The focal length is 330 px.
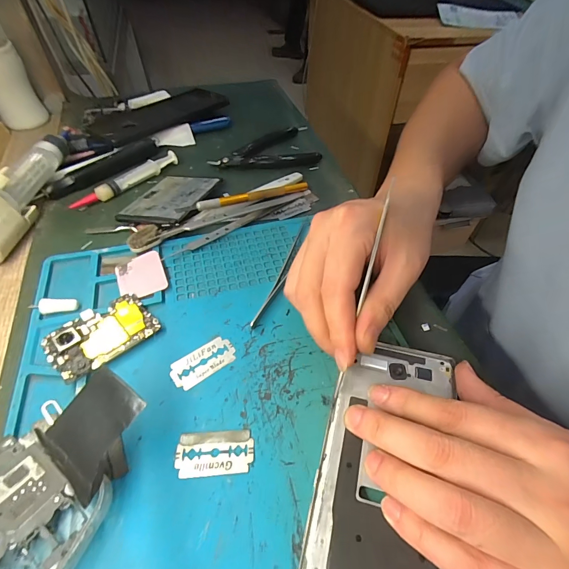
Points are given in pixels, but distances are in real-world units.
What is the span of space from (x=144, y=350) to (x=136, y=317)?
25 millimetres

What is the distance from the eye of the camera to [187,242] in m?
0.294

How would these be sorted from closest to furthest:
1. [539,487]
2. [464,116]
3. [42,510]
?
1. [539,487]
2. [42,510]
3. [464,116]

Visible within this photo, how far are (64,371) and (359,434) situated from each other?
182mm

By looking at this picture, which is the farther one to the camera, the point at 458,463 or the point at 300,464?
the point at 300,464

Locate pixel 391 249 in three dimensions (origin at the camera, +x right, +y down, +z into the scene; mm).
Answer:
(65, -21, 200)

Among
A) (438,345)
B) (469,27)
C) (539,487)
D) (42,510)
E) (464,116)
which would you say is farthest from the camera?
(469,27)

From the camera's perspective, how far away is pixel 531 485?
131mm

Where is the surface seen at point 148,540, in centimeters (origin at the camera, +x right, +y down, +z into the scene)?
(-6.5, 12.3, 16.2)

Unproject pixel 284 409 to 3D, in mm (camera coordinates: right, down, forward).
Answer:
(0, 76, 202)

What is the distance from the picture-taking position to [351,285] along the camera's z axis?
0.188 metres

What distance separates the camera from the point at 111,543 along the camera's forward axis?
0.160 meters

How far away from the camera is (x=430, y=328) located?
240mm

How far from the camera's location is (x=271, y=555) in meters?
0.158

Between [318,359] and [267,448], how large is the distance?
6.4 centimetres

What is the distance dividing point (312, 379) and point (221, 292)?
0.099 m

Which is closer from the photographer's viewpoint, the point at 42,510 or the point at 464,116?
the point at 42,510

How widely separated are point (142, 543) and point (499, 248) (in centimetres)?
171.8

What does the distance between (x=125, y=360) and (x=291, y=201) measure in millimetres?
205

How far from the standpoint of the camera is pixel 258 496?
0.173m

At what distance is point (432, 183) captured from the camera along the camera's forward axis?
9.66 inches

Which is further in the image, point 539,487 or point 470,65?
point 470,65

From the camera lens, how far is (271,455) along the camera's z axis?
0.186m
